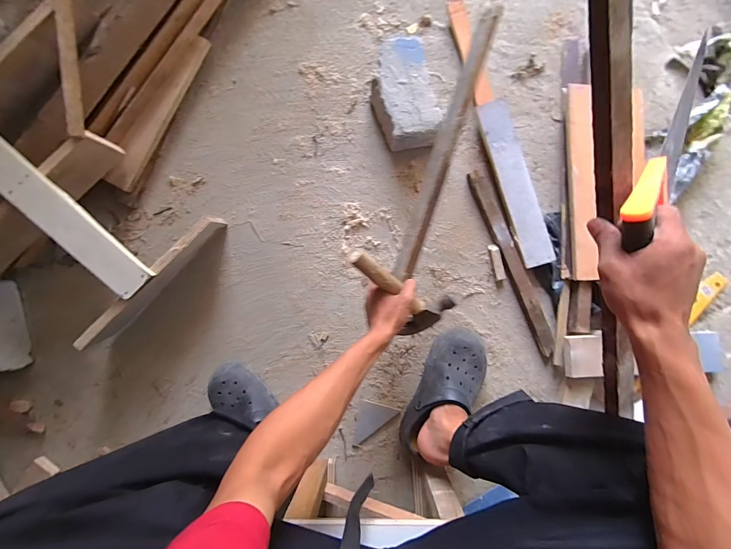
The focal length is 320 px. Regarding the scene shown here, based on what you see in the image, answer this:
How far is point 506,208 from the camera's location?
0.679 m

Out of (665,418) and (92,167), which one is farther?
(92,167)

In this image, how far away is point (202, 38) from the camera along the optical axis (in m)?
0.736

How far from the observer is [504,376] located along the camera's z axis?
0.694 metres

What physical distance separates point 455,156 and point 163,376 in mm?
817

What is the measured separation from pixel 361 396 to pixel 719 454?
0.552m

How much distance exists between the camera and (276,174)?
29.13 inches

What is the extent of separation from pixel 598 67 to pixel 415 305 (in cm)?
38.4

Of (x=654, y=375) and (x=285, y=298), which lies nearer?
(x=654, y=375)

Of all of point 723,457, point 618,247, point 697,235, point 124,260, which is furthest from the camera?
point 697,235

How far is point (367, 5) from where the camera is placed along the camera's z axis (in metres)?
0.747

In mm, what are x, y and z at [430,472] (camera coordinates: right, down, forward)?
(126, 382, 621)

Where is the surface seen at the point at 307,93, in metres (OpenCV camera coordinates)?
(-0.135, -0.418, 0.745)

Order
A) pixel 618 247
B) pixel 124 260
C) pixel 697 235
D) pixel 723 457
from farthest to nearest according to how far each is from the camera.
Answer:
pixel 697 235 → pixel 124 260 → pixel 618 247 → pixel 723 457

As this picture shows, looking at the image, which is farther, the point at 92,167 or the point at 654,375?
the point at 92,167

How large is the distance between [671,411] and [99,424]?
3.283 feet

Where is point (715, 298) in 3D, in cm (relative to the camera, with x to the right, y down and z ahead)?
(73.6, 5.0, 67.7)

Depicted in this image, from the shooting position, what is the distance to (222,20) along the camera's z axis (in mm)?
773

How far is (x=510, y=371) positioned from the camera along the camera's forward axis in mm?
695

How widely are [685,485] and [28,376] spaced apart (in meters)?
1.112

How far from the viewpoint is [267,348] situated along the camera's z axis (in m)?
0.722

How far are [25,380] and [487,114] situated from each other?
1.174 meters

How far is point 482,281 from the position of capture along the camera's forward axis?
704 mm
